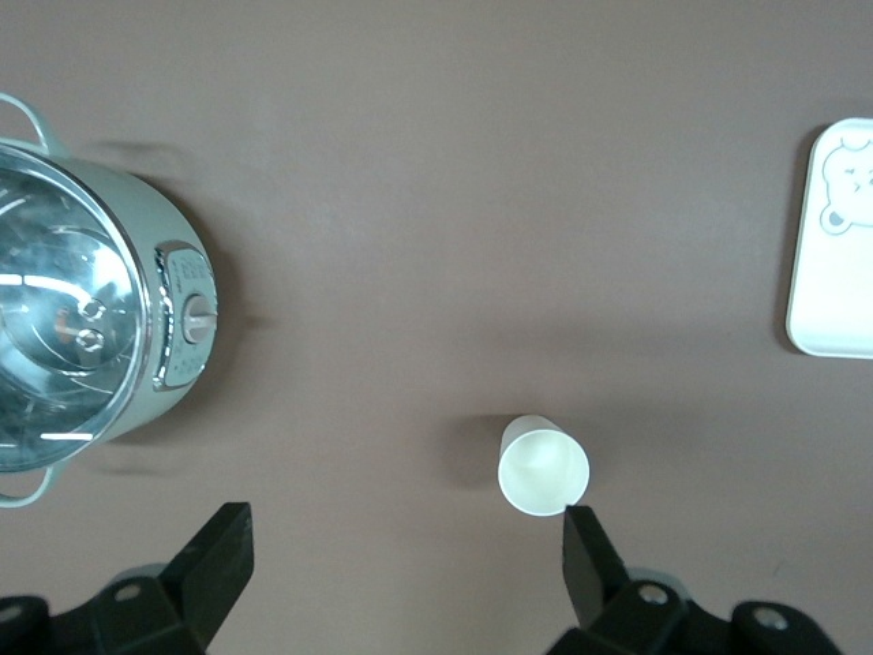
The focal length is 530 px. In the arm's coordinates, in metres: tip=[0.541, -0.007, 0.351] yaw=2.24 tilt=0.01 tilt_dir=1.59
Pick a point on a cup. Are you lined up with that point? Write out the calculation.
Cup: at (532, 450)
Spot straight below the gripper: (428, 363)
Offset right in the picture ≈ 0.102 m
Offset up in the picture ≈ -0.089 m
Picture right, in the arm's axes = (cos(yaw), sin(yaw)) = (cos(2.24), sin(2.24)) = (-0.620, 0.784)
Picture up, in the arm's axes = (-sin(yaw), cos(yaw)) = (-0.784, -0.620)
Move = offset right × picture right + offset up × picture up = 0.102 × (-0.620, 0.784) + (-0.089) × (-0.784, -0.620) = (0.007, 0.135) m
Target = tip + move = (0.541, -0.007) + (0.007, 0.135) = (0.548, 0.128) m
Length of the move = √(0.007² + 0.135²) = 0.135 m
Lined up (within 0.02 m)? 0.135 ≥ 0.02, so no
